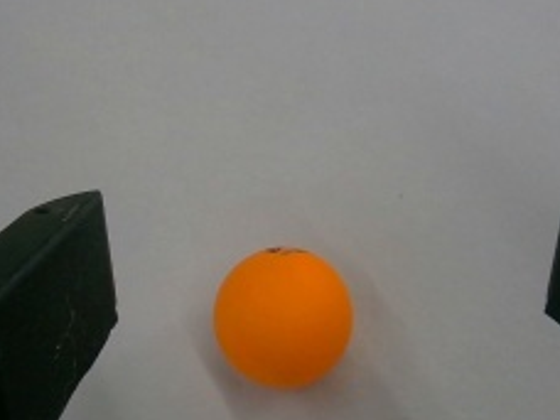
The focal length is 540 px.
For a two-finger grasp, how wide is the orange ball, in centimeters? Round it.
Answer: 4 centimeters
